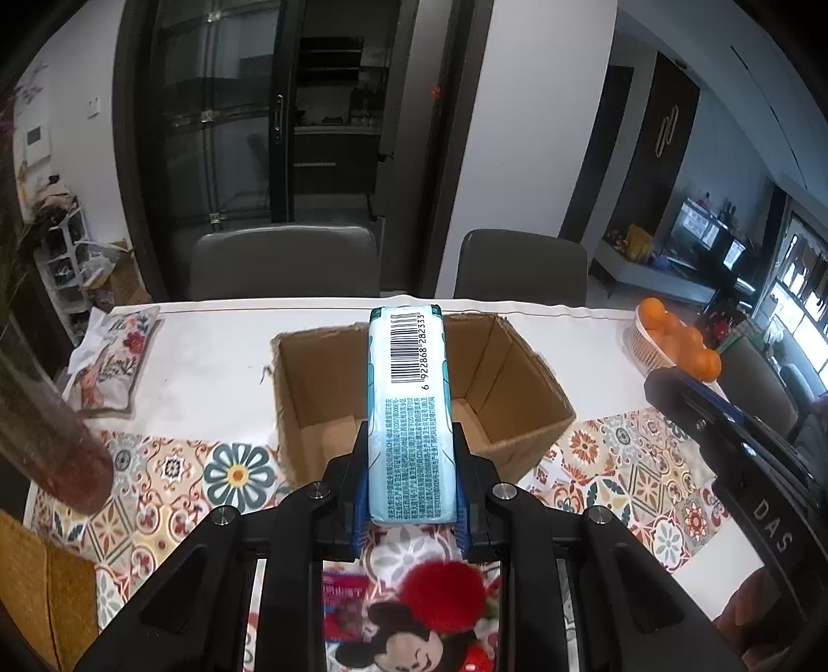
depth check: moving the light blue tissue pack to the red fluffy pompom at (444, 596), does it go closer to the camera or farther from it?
Farther
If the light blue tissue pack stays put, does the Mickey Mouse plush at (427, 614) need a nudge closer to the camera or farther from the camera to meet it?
Closer
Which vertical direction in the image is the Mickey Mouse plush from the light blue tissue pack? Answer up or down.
Down
